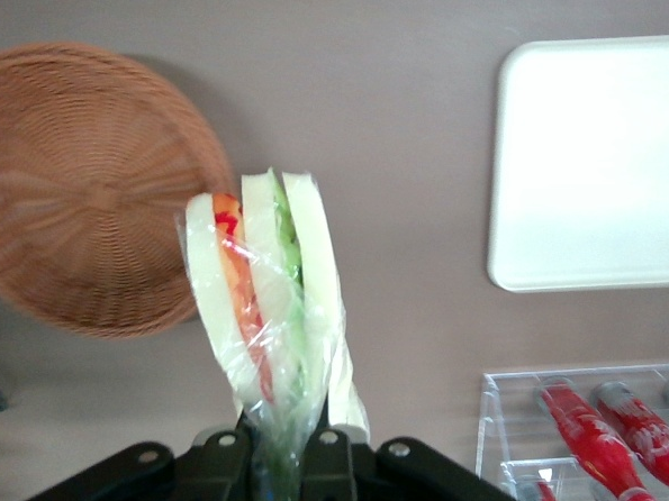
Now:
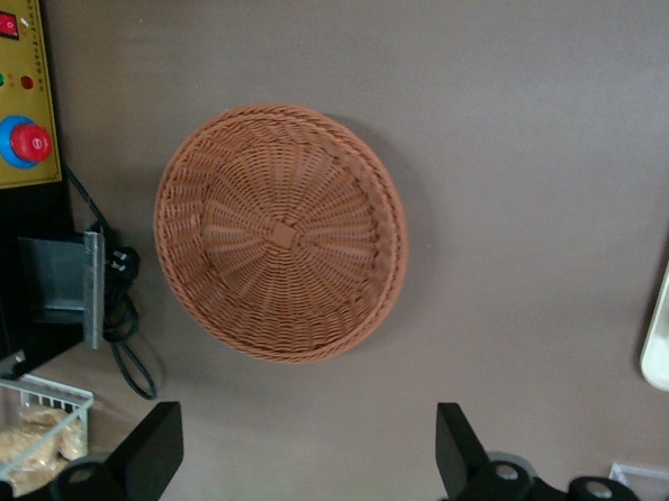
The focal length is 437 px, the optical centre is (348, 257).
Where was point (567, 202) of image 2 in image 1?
[393, 120]
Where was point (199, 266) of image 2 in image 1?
[17, 249]
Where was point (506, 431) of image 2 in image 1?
[383, 363]
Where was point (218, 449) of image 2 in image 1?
[97, 447]
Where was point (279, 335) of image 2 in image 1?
[126, 308]
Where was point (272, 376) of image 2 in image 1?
[136, 356]
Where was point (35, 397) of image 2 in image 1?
out of view
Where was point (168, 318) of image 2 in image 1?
[0, 315]
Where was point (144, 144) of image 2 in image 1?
out of view
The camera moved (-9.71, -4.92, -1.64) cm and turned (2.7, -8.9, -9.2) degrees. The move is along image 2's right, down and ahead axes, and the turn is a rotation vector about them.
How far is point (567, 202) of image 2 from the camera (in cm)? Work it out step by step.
In image 1: (393, 120)
Lens distortion: small
Corrected for the turn = (393, 120) rotated by (-2.7, 8.9, 9.2) degrees = (482, 153)
Disparity in x = 482 − 567 = -85 px
Pixels from centre = 482 − 348 = 134 px
Depth = (focal length × move right − pixels from centre × move ahead) / disparity = (437 × (-9.71) − 134 × (-1.64)) / (-85) = (-4243.27 − (-219.76)) / (-85) = -4023.51 / (-85) = 47.3 cm
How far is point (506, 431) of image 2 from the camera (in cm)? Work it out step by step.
In image 1: (383, 363)
Lens distortion: small
Corrected for the turn = (383, 363) rotated by (-2.7, 8.9, 9.2) degrees = (433, 398)
Disparity in x = 433 − 506 = -73 px
Pixels from centre = 433 − 348 = 85 px
Depth = (focal length × move right − pixels from centre × move ahead) / disparity = (437 × (-9.71) − 85 × (-1.64)) / (-73) = (-4243.27 − (-139.4)) / (-73) = -4103.87 / (-73) = 56.2 cm
